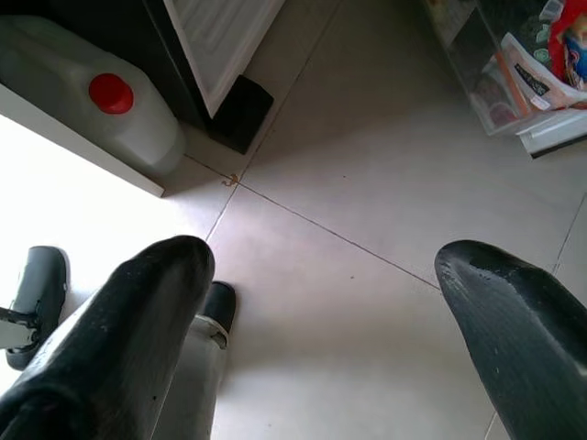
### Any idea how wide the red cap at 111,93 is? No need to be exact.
Looks like 2 in.

